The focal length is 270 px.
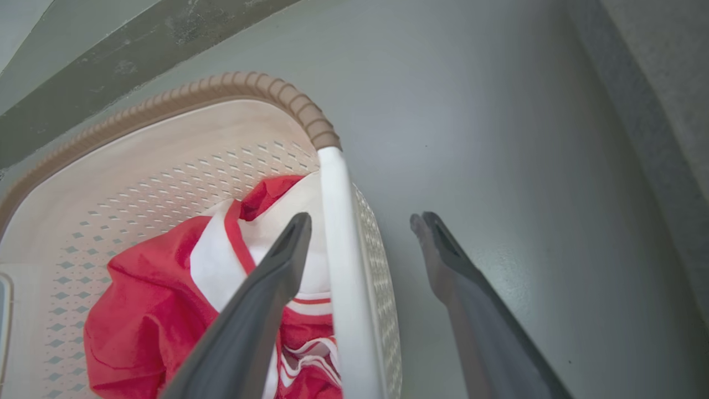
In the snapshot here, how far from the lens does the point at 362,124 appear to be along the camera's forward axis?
279 mm

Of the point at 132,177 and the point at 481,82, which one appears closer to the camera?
the point at 132,177

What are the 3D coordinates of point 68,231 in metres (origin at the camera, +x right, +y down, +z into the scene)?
(-0.225, 0.025, 0.200)

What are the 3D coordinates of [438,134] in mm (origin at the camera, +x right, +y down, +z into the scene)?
(75, -60, 253)

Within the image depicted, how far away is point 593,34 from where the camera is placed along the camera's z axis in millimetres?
144

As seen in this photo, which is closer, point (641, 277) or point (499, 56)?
point (641, 277)

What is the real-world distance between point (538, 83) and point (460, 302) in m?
0.247

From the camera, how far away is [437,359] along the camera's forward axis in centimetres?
20.6

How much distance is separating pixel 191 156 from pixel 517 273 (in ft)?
0.827

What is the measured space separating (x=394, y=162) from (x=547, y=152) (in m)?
0.126

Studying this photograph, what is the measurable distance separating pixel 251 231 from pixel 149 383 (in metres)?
0.141

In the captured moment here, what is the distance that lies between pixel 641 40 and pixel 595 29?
0.043 m

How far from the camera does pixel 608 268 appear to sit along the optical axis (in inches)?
7.50

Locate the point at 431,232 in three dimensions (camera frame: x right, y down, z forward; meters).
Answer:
(0.025, 0.012, 0.095)

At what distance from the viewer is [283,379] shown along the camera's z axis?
182mm

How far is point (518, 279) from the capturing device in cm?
20.7

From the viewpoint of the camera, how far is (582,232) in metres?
0.201

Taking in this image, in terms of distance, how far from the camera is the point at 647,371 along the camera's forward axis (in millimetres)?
168

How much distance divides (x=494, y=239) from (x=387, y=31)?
0.803 feet

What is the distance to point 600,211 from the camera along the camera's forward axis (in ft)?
0.656

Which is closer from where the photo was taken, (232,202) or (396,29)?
(232,202)
